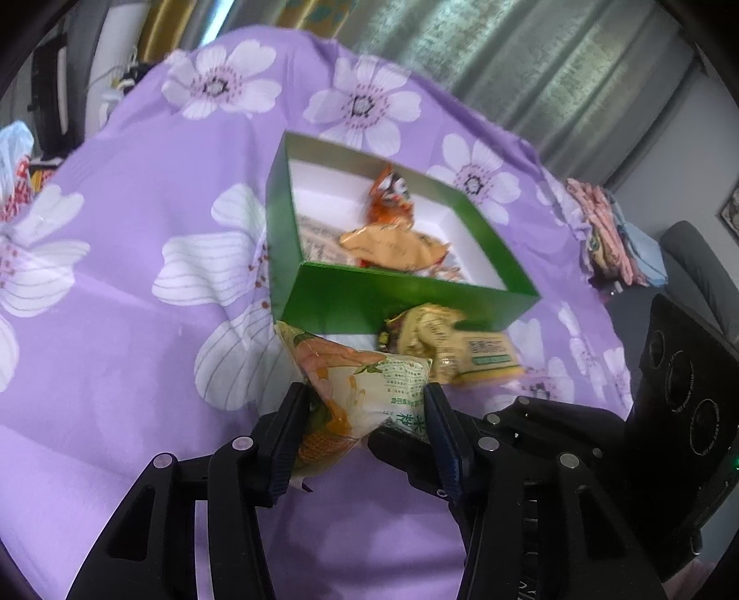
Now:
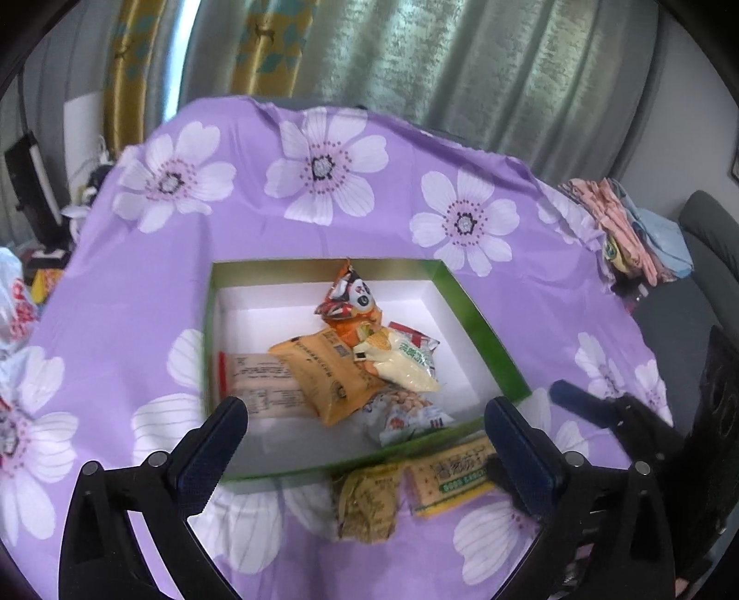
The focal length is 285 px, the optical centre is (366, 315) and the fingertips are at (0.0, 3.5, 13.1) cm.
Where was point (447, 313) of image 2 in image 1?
[464, 235]
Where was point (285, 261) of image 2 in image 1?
[345, 150]
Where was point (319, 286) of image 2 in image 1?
[361, 182]
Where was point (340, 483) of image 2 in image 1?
[399, 319]
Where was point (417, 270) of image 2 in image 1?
[442, 195]
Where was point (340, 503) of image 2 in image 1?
[401, 336]
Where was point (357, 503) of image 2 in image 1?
[420, 334]
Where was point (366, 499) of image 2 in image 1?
[430, 330]
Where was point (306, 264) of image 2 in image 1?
[361, 158]
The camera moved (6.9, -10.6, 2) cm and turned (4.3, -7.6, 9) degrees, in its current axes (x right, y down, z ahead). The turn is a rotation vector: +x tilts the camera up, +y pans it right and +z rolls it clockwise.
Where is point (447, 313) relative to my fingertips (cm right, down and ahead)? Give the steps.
Match in image 1: (464, 235)
Lens distortion: too large to triangulate
Estimated depth ~ 34.3 cm
Right of the camera ~ 10.0 cm
Down from the camera ~ -0.2 cm
From the fingertips = (right, down, depth) - fingertips = (10.0, -0.2, 34.3) - (0.0, 3.5, 13.1) = (10.0, -3.7, 21.2) cm
Between the fingers? no
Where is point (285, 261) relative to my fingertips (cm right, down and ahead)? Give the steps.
Match in image 1: (345, 150)
Lens distortion: too large to triangulate
Estimated depth ~ 27.1 cm
Right of the camera ~ -8.0 cm
Down from the camera ~ -5.3 cm
From the fingertips = (right, down, depth) - fingertips = (-8.0, -5.3, 27.1) - (0.0, 3.5, 13.1) = (-8.0, -8.8, 14.0) cm
Between the fingers? no
